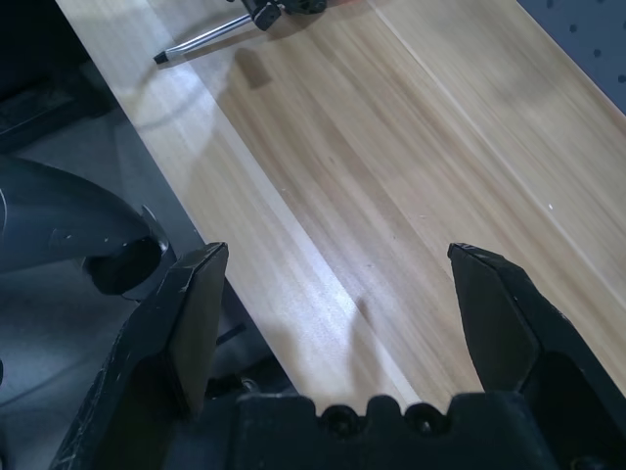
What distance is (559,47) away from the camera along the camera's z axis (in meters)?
0.284

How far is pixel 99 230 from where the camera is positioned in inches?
15.38

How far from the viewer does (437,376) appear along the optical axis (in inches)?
8.53

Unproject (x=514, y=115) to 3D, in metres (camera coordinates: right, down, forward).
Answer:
(0.141, -0.081, 0.266)

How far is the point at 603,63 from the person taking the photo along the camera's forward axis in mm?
266

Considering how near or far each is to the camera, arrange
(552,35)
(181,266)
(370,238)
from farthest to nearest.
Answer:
(552,35) > (370,238) > (181,266)

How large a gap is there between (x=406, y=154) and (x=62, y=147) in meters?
0.898

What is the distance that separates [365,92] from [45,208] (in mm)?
274

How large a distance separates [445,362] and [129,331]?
0.614 ft

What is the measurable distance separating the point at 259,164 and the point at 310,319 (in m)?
0.100

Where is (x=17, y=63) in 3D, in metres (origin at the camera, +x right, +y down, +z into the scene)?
(-0.637, -0.368, 0.844)

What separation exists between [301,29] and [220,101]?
0.081 m

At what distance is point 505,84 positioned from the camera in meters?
0.273

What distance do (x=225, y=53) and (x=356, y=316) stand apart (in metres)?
0.196

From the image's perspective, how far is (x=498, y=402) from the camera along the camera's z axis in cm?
6.1

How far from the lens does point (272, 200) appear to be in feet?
0.785

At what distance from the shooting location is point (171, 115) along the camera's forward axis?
0.251 meters

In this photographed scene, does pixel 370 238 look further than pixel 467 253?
Yes

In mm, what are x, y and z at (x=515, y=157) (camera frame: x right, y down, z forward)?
(137, -50, 257)

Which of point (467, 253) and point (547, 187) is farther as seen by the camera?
point (547, 187)

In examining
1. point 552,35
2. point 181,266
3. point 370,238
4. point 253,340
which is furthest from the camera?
point 253,340

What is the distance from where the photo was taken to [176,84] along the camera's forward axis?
258 millimetres

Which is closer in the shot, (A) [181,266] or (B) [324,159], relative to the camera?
(A) [181,266]
